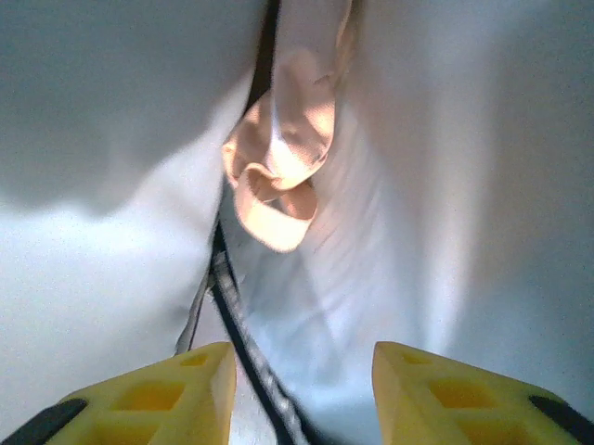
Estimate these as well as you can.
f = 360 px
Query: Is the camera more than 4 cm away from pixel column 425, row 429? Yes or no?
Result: Yes
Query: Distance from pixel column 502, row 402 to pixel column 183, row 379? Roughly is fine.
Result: The estimated distance from pixel column 502, row 402 to pixel column 183, row 379 is 6 cm.
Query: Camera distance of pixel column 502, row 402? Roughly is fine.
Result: The picture puts pixel column 502, row 402 at a depth of 6 cm.
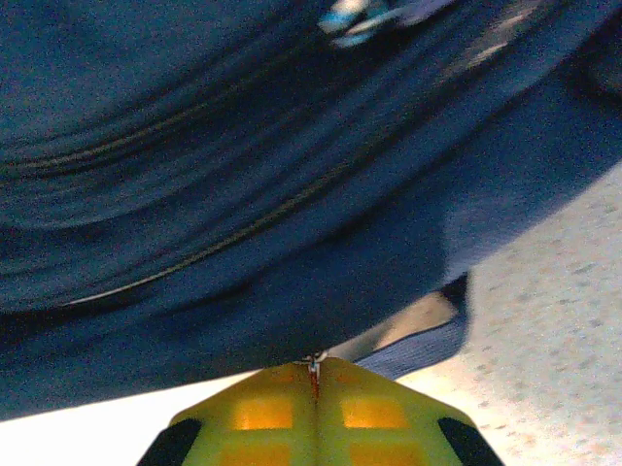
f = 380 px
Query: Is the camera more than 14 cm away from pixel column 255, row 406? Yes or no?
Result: No
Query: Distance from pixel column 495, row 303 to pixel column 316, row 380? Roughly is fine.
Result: The estimated distance from pixel column 495, row 303 to pixel column 316, row 380 is 10 cm.
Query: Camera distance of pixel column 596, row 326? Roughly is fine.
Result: The picture puts pixel column 596, row 326 at a depth of 14 cm.
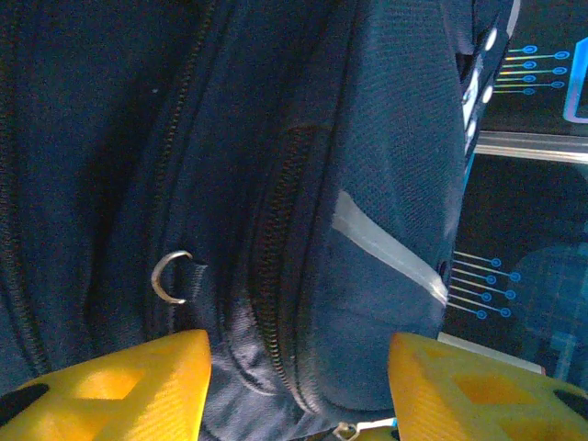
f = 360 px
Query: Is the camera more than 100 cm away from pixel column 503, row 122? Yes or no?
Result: No
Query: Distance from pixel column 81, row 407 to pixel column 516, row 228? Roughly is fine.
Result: The estimated distance from pixel column 81, row 407 to pixel column 516, row 228 is 83 cm.
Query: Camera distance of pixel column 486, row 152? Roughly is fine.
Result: The picture puts pixel column 486, row 152 at a depth of 78 cm.
